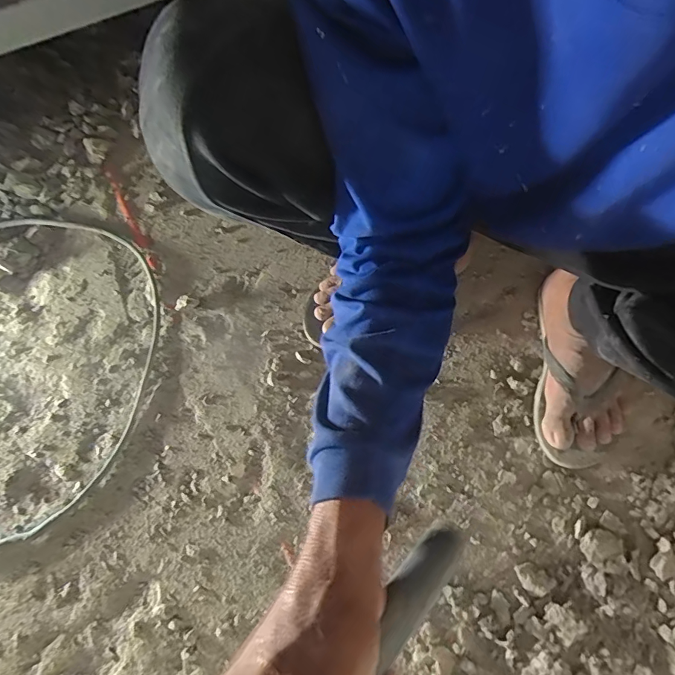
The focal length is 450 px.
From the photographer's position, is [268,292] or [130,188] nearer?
[268,292]

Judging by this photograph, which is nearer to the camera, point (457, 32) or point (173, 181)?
point (457, 32)

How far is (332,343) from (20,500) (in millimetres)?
501

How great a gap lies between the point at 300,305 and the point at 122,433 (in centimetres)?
29.1

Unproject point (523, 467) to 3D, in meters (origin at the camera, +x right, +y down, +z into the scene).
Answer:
(0.224, 0.156, 0.539)

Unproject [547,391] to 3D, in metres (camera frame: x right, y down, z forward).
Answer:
(0.256, 0.066, 0.547)

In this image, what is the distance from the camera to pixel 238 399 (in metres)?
0.590

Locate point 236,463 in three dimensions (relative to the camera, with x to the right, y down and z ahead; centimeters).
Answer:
(-12.5, 15.7, 55.6)

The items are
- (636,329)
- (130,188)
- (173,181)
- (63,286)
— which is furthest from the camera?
(130,188)

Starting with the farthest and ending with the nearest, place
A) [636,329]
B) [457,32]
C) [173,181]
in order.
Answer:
[636,329] > [173,181] > [457,32]

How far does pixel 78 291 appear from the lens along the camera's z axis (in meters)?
0.678

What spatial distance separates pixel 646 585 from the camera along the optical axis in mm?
478

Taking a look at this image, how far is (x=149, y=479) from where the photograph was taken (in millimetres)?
556

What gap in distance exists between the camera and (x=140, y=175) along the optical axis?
2.493ft

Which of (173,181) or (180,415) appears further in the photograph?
(180,415)

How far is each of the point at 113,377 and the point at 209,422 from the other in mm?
161

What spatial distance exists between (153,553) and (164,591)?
43mm

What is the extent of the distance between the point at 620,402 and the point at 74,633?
2.215 feet

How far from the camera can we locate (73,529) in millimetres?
532

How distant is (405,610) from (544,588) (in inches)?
12.77

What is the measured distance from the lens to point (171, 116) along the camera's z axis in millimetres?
252

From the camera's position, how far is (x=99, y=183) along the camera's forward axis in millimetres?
774

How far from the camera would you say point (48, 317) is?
670 millimetres
